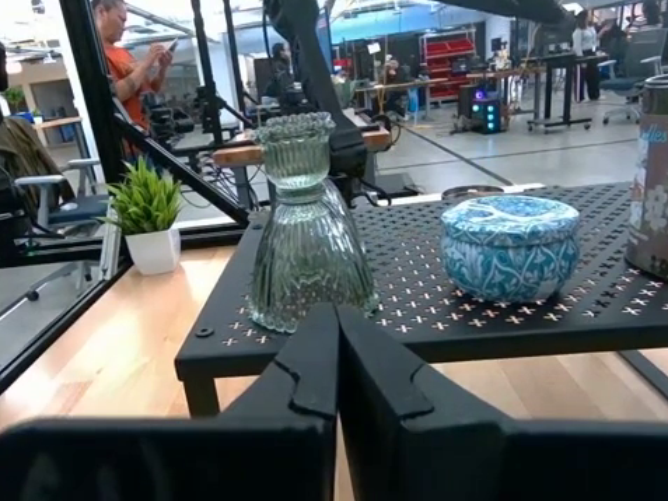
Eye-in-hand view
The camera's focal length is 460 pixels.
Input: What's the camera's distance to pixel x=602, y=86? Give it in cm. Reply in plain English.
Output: Measured from the camera, pixel x=602, y=86 is 383.9 centimeters away.
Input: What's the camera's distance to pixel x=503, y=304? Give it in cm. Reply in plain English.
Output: Measured from the camera, pixel x=503, y=304 is 21.4 centimeters away.
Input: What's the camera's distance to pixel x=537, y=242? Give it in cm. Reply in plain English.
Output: Measured from the camera, pixel x=537, y=242 is 19.7 centimeters away.
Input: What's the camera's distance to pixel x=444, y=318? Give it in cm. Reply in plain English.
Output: Measured from the camera, pixel x=444, y=318 is 20.8 centimeters away.
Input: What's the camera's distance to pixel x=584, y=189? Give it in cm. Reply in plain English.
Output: Measured from the camera, pixel x=584, y=189 is 36.3 centimeters away.
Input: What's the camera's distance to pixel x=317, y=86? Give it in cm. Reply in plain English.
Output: Measured from the camera, pixel x=317, y=86 is 72.2 centimeters away.
